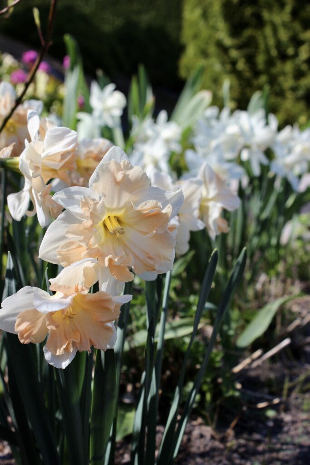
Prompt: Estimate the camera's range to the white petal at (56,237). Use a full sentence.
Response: The photo places the white petal at (56,237) at a depth of 54.1 centimeters.

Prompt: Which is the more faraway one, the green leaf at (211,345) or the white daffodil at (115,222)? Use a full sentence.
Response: In this photo, of the green leaf at (211,345) and the white daffodil at (115,222), the more distant one is the green leaf.

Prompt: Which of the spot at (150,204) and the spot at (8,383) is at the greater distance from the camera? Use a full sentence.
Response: Checking the spot at (150,204) against the spot at (8,383), the farther from the camera turns out to be the spot at (8,383).

